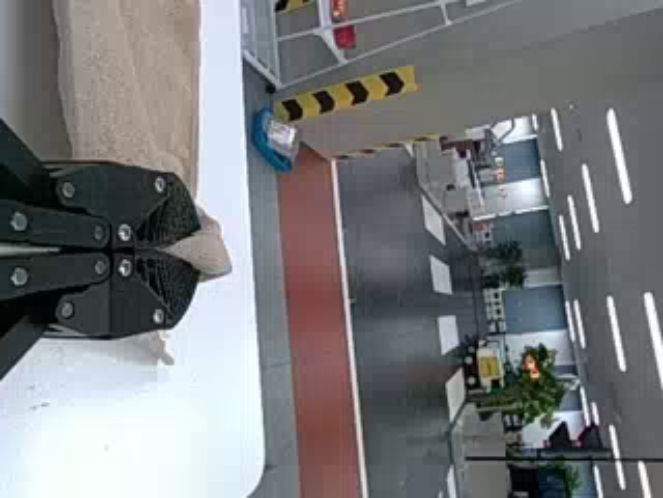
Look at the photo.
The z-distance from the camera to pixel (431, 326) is 6.09 metres.
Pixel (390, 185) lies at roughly 5.00 metres from the camera.
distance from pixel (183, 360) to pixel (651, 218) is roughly 5.81 metres
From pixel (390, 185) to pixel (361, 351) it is 2.28 metres.
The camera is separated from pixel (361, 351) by 3.30 metres.
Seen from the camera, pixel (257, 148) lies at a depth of 2.28 metres.
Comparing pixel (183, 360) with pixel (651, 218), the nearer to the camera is pixel (183, 360).
